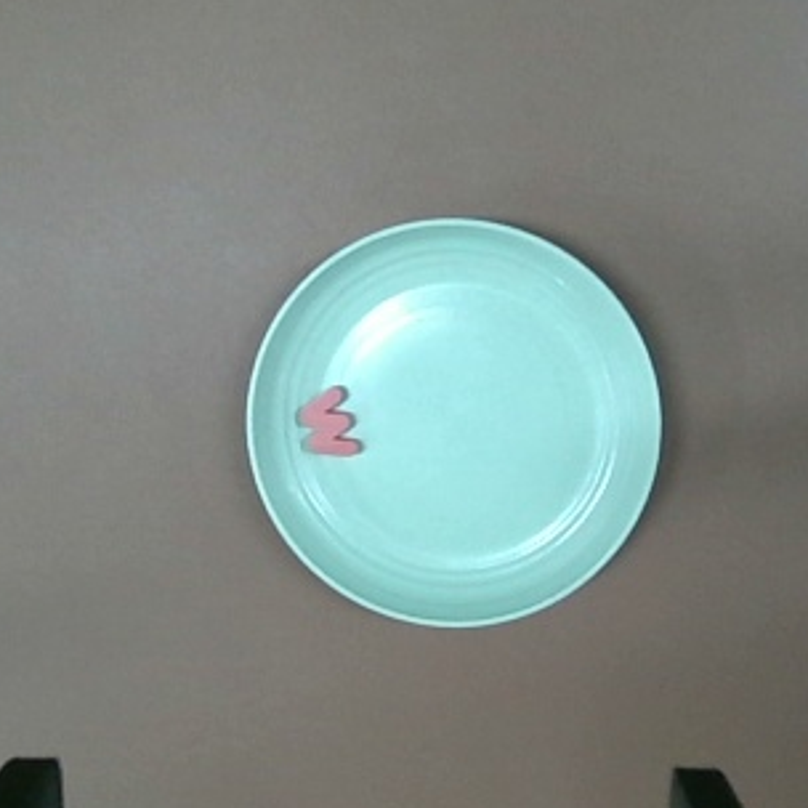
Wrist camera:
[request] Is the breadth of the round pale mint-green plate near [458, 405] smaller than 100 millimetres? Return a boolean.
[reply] False
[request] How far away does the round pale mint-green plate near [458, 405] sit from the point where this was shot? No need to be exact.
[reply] ~0.52 metres
